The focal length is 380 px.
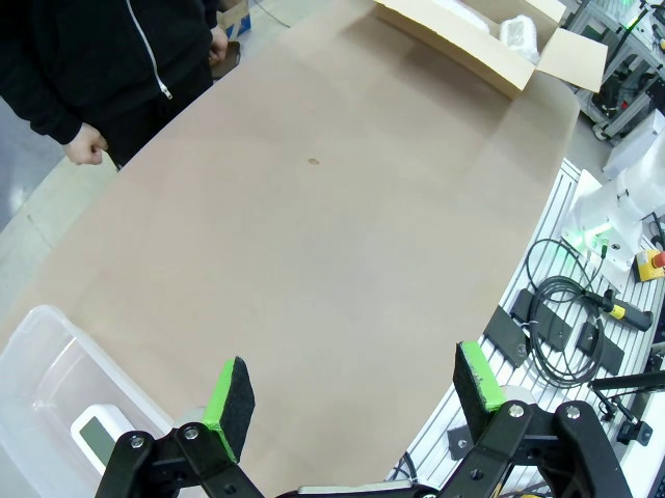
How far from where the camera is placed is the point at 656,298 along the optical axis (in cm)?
73.0

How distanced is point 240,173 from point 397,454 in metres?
0.464

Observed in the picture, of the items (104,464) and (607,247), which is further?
(607,247)

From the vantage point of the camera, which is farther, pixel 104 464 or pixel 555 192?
pixel 555 192

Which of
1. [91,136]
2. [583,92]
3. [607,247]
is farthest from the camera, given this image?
[583,92]

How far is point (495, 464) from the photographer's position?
72mm

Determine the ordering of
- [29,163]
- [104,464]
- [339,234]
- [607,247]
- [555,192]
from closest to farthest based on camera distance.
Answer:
1. [104,464]
2. [339,234]
3. [607,247]
4. [555,192]
5. [29,163]

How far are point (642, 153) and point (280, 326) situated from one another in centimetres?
211.3

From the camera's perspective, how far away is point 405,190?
1.872 ft

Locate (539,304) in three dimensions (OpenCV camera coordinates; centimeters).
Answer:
(41.6, 10.3, 67.0)

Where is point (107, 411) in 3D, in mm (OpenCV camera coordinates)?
(-283, 200, 386)

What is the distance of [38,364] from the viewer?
396 millimetres

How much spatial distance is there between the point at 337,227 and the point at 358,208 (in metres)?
0.046

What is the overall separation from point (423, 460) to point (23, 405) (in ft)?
2.173

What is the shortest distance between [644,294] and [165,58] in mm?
1204

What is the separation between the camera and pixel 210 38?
0.651 metres

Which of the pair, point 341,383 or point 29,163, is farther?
point 29,163

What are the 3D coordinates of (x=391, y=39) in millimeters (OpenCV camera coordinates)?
(122, -437, 679)

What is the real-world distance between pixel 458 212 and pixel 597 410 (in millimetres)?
560

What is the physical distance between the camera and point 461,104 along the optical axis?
25.25 inches

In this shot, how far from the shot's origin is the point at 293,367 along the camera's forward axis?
1.557ft

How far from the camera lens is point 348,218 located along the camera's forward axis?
0.546 meters

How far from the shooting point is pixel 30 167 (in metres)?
1.450
